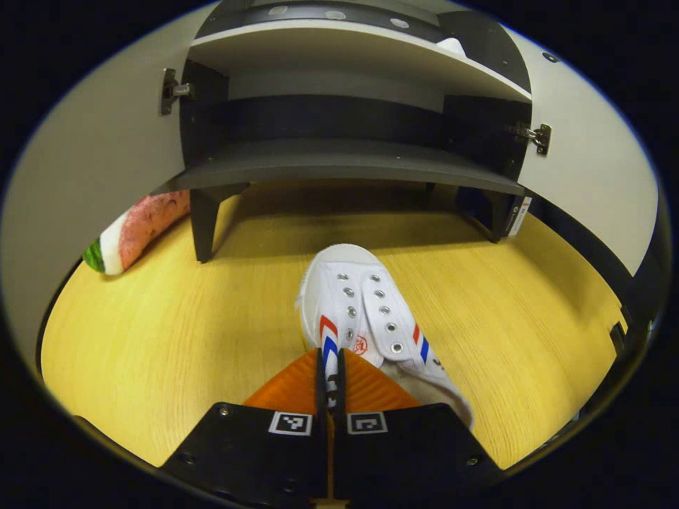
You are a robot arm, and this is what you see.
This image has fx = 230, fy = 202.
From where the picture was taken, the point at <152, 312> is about 6.9 in away.
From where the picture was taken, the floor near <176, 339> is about 6.3 in away.
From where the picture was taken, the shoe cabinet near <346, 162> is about 7.9 in away.
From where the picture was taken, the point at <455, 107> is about 13.6 in away.
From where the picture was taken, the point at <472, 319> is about 8.2 in away.
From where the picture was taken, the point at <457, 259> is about 11.6 in away.
